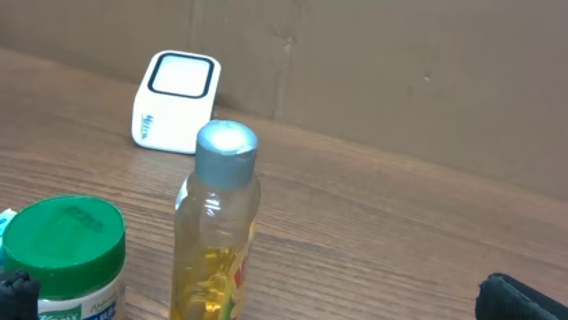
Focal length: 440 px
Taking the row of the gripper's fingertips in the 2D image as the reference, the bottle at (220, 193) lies above it.
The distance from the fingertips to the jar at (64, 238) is 192 millimetres.
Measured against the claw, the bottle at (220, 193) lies left.
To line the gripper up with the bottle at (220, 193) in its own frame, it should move 24 millimetres left and 46 millimetres down.
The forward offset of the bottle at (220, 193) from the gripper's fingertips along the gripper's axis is 113 millimetres.
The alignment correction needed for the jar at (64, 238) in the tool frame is 116 millimetres left and 85 millimetres down.
